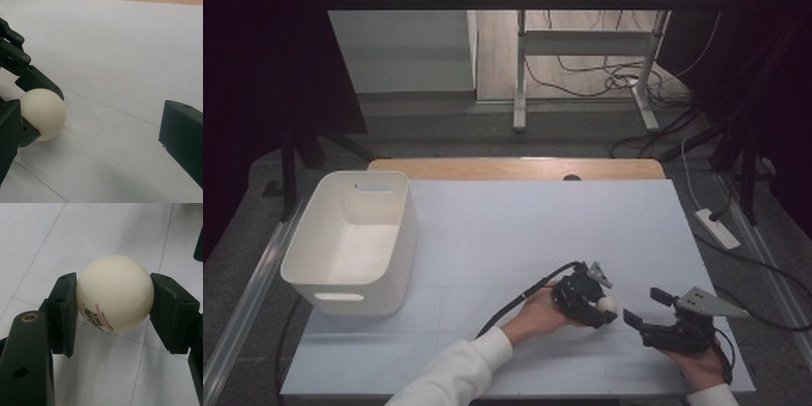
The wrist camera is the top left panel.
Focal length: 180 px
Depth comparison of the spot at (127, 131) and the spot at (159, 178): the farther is the spot at (127, 131).
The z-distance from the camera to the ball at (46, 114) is 127 millimeters.
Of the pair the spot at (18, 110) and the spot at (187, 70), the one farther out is the spot at (187, 70).
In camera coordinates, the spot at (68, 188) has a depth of 130 millimeters.
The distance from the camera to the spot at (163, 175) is 138 millimeters.
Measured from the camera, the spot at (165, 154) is 150 millimeters away.
